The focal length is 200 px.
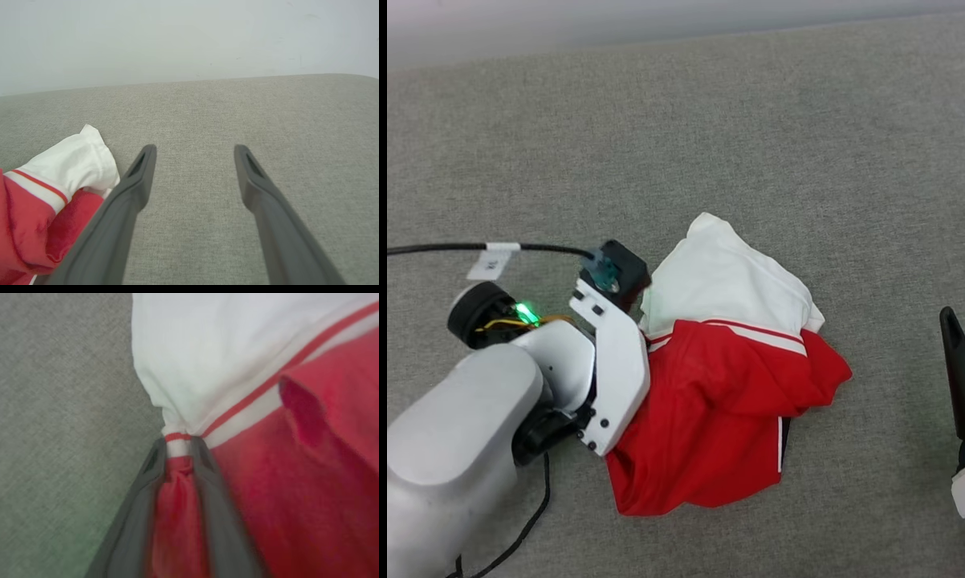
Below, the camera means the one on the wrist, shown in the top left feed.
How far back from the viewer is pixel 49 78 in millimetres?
580

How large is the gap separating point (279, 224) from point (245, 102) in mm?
257

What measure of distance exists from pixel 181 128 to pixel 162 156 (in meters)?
0.053

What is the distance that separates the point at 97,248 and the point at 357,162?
0.248 meters

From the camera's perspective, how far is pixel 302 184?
187 mm

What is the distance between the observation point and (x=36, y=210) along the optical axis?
5.51 inches

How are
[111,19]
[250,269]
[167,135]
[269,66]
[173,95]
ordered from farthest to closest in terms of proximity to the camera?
[269,66] → [111,19] → [173,95] → [167,135] → [250,269]

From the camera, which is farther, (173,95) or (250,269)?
(173,95)

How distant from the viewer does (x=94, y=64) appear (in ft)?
1.778

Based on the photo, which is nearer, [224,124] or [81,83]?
[224,124]

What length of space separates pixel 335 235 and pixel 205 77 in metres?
0.476

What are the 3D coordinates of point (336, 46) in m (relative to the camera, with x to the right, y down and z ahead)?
(0.370, -0.241, 0.479)

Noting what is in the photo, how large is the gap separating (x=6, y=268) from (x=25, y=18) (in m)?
0.594

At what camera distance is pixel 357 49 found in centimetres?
48.1

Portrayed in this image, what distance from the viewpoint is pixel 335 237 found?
152 mm

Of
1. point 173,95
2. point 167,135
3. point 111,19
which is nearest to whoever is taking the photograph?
point 167,135

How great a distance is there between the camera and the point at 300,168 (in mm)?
201

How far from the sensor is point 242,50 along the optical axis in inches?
19.56

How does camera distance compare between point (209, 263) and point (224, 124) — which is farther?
point (224, 124)

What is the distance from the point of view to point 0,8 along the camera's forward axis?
0.459m

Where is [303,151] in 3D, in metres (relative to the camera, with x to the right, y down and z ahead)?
(0.126, 0.010, 0.217)

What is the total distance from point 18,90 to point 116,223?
0.771 meters

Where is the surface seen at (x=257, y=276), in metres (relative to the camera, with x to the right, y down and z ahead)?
(0.048, 0.095, 0.140)
